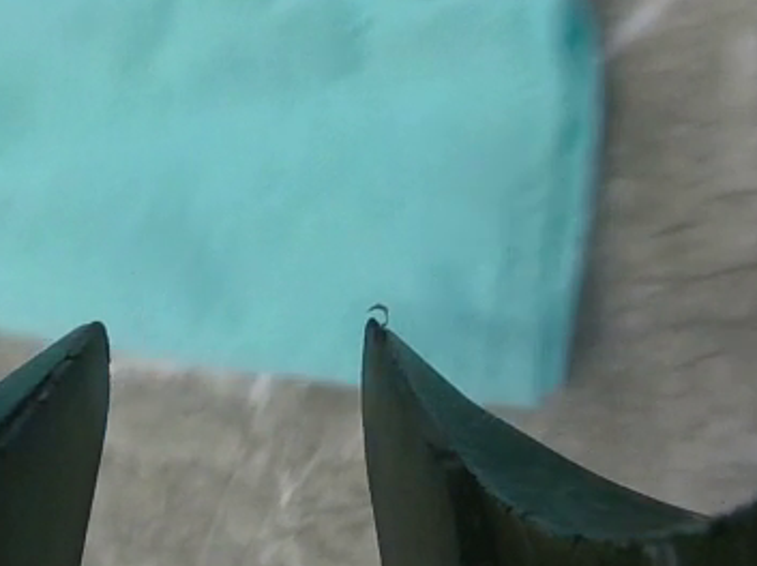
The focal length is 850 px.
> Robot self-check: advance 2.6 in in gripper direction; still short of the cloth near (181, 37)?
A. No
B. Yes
B
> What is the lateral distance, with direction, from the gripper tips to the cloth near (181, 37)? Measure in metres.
left 0.018 m
